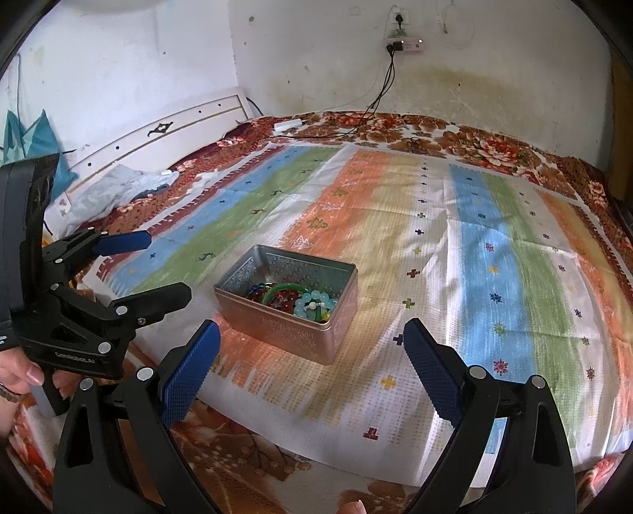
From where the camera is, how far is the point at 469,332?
0.246 meters

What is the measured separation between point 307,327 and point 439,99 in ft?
3.714

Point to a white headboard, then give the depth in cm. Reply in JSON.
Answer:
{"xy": [158, 135], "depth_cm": 83.1}

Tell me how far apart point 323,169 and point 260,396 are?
608mm

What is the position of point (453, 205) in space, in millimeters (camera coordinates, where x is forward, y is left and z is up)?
(474, -308, 121)

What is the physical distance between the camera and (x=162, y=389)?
6.1cm

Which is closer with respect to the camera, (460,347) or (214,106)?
(460,347)

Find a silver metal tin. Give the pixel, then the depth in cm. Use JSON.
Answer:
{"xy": [285, 336], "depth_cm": 23.7}

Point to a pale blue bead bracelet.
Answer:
(315, 303)

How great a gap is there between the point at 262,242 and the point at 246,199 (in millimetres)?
203

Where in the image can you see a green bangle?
[283, 288]

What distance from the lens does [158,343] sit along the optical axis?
0.862 feet

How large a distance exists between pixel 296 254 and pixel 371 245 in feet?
0.523

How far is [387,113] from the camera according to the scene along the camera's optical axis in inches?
38.21

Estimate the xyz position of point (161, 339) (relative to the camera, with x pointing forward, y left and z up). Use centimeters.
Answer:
(26.7, 20.8, -10.8)

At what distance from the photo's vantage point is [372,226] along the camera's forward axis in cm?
43.7

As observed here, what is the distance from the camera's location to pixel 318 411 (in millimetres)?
197

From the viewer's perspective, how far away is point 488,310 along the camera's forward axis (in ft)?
0.873

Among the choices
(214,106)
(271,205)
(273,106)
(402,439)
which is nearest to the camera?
(402,439)

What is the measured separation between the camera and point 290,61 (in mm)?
970

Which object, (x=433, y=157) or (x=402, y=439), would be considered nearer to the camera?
(x=402, y=439)
